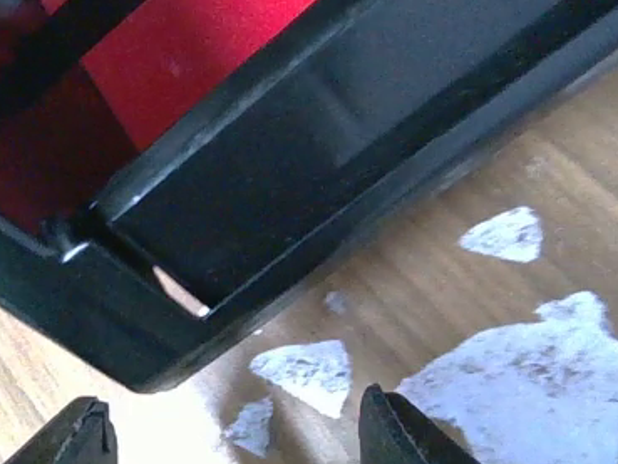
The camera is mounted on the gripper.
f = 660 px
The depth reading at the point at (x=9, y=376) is thirteen centimetres.
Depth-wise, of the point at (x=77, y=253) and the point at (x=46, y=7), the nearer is the point at (x=77, y=253).
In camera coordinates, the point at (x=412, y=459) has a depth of eight centimetres.
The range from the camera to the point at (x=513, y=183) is ten centimetres.
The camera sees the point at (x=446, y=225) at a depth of eleven centimetres.
